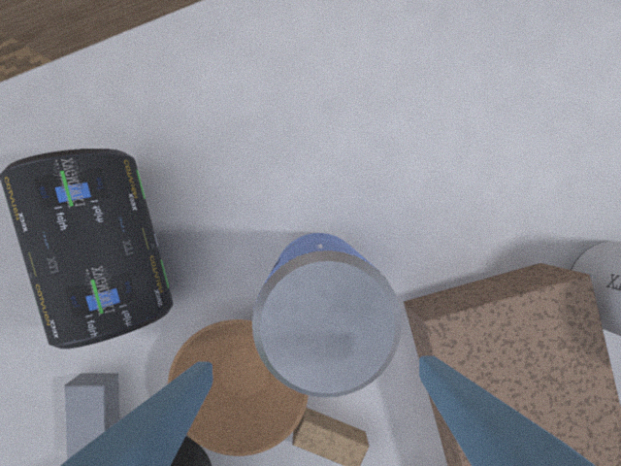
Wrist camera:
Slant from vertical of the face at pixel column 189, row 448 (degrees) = 1 deg
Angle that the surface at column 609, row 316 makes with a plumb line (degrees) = 0 deg
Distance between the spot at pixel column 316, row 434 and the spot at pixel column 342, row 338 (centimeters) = 15 cm
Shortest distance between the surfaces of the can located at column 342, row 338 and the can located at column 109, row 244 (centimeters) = 7 cm
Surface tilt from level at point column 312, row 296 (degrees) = 0 deg
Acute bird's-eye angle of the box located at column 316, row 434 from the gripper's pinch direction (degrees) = 25 deg
